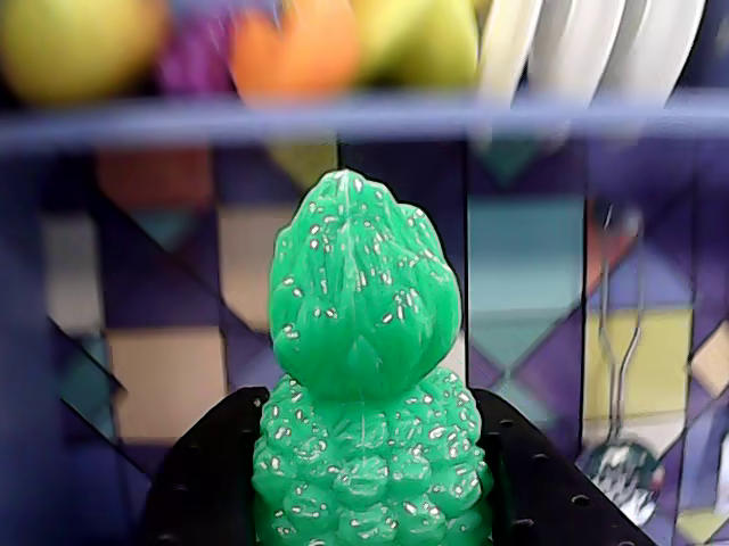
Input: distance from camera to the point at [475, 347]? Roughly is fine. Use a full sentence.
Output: The camera sees the point at [475, 347] at a depth of 351mm.
